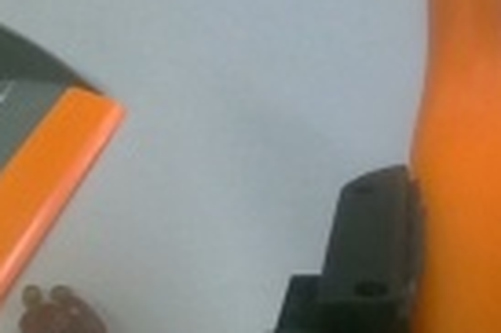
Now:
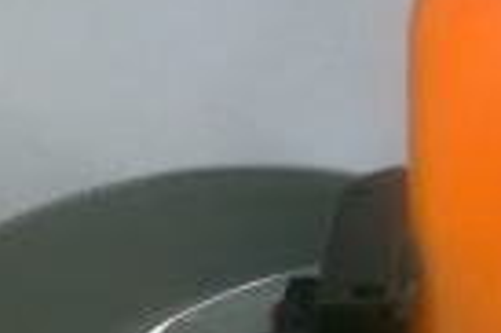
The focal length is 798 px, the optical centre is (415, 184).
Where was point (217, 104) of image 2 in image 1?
out of view
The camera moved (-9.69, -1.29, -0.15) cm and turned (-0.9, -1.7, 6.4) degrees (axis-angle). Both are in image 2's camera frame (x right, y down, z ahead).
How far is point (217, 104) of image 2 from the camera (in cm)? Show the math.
Same point in image 1: out of view, so can't triangulate
Estimated depth: about 27.3 cm
